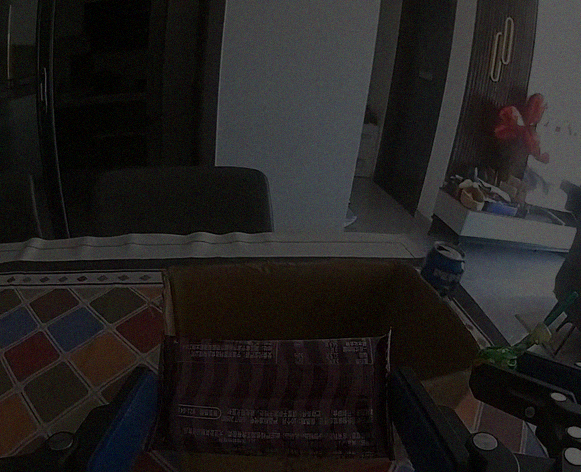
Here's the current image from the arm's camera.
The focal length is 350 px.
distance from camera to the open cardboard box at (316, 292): 32.4 cm
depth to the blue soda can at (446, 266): 45.4 cm
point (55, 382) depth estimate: 30.2 cm
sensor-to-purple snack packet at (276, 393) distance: 10.5 cm
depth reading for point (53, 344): 35.2 cm
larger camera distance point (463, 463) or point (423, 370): point (423, 370)
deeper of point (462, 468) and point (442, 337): point (442, 337)
